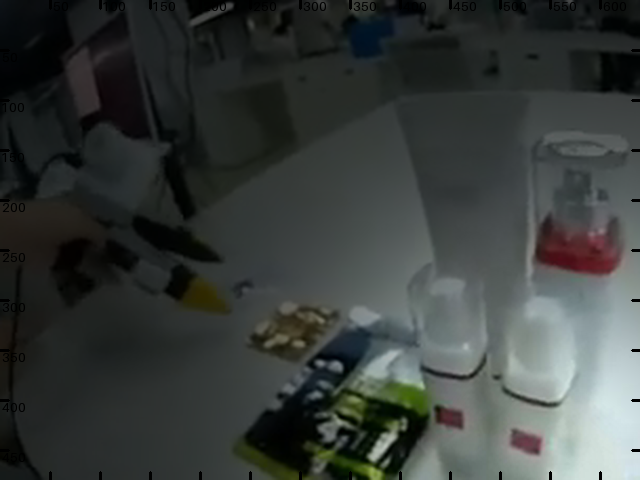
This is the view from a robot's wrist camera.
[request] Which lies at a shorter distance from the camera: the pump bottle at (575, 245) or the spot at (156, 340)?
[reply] The pump bottle at (575, 245)
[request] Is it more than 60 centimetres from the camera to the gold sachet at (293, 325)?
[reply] No
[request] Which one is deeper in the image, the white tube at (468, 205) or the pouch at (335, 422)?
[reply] The pouch
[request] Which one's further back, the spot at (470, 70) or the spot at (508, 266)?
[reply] The spot at (470, 70)
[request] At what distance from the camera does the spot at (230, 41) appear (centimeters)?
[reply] Around 487.9 centimetres
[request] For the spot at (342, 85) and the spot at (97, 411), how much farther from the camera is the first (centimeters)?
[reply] Around 232.9 centimetres
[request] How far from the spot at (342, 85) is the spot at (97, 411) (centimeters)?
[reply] Around 260.8 centimetres
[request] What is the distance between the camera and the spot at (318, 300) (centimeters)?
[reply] Around 41.6 centimetres
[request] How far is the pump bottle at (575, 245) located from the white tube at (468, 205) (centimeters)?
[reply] Around 5.3 centimetres
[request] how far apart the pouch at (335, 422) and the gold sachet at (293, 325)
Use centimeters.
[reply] Around 13.0 centimetres
